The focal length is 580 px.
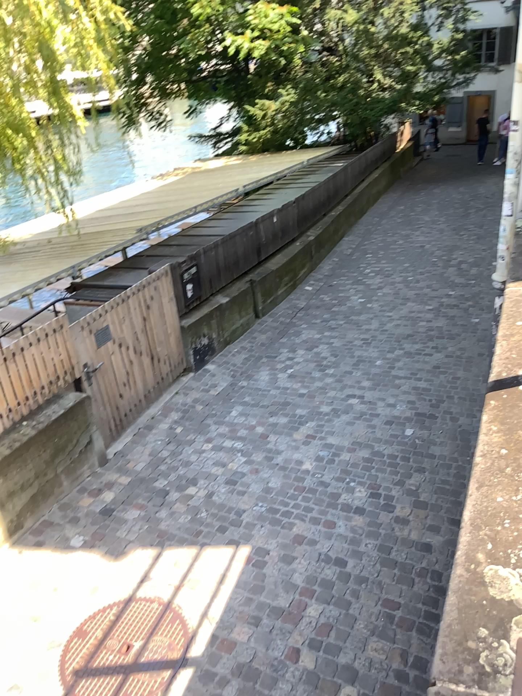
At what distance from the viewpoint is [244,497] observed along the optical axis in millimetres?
4328

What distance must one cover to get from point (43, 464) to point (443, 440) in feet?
10.2

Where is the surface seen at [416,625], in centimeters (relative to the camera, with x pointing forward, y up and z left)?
(315, -152, -84)

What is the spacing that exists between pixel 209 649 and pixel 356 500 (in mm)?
1518

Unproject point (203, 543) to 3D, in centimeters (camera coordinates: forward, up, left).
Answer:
(393, -134, 39)

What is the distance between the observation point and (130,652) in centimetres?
315

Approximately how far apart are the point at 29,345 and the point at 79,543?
4.70ft

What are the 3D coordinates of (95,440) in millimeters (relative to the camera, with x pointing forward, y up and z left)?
(4805, -784, 1386)

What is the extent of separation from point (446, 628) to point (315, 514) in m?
2.70

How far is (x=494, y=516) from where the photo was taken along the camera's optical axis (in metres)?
1.68

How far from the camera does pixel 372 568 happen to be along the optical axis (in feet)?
11.7

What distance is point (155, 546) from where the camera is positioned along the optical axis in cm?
394

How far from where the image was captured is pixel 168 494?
4430mm

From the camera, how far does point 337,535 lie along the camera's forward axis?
3863mm

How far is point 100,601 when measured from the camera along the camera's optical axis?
352 centimetres

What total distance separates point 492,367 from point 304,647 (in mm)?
1845

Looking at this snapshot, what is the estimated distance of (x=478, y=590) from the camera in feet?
4.87
